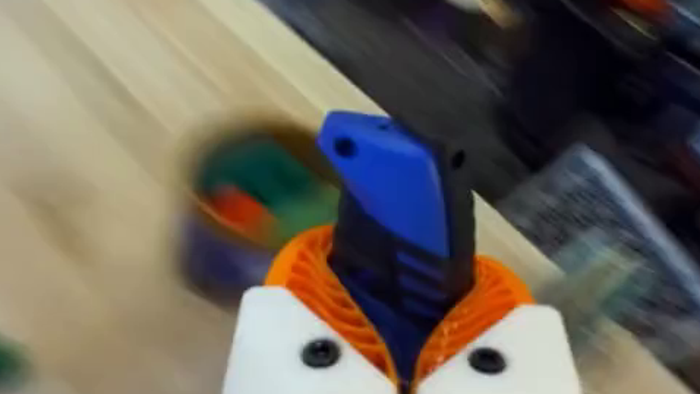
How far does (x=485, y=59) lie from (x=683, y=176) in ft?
6.634

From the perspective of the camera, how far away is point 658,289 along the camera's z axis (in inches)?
53.43

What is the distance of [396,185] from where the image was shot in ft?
0.533

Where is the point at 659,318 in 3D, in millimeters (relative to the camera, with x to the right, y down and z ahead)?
(821, 323, 1355)

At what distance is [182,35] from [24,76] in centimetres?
19.5

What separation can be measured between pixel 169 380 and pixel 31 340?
0.088 meters

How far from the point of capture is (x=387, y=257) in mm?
167

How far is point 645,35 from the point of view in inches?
118.89

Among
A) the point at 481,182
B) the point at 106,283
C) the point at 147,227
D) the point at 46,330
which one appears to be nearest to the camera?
the point at 46,330

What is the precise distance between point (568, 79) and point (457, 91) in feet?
4.035

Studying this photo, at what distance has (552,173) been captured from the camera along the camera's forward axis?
1570 millimetres

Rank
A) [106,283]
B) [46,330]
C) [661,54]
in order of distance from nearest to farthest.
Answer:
1. [46,330]
2. [106,283]
3. [661,54]

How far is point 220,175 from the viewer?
42.1 centimetres

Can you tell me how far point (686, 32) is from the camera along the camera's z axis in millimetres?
2941

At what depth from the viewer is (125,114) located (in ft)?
1.769

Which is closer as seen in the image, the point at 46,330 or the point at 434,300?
the point at 434,300

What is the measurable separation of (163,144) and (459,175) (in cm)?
42.6

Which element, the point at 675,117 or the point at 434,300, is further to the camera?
the point at 675,117

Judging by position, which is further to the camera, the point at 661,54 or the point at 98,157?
the point at 661,54

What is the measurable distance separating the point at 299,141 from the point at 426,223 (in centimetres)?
31.7

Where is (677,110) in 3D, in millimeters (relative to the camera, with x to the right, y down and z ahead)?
(1644, -436, 2588)

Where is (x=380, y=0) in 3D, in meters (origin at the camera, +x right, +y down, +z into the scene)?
(0.177, -1.133, 3.123)

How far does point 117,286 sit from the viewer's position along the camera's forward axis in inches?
15.98
